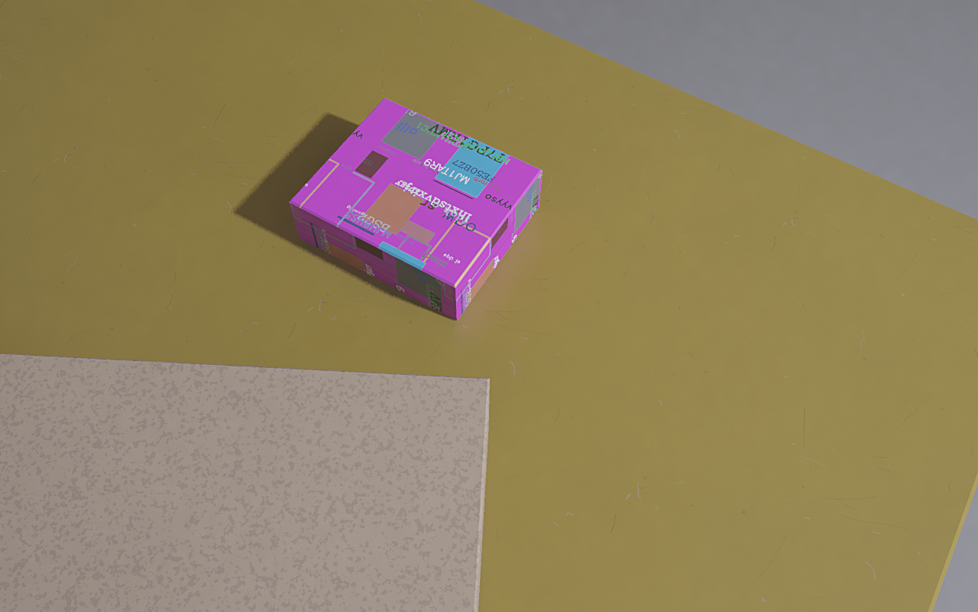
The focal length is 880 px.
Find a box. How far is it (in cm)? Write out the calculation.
Location: (418, 206)
Edge pixels: (331, 157), (507, 250)
Size in pixels = sqrt((507 - 331)^2 + (250 - 157)^2) = 199 px
True size: about 9.0 cm
Depth = focal length * true size / size in pixels = 880 * 9.0 / 199 = 39.8 cm
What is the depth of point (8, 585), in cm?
28.1
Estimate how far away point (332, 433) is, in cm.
30.9
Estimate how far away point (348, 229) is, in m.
0.378
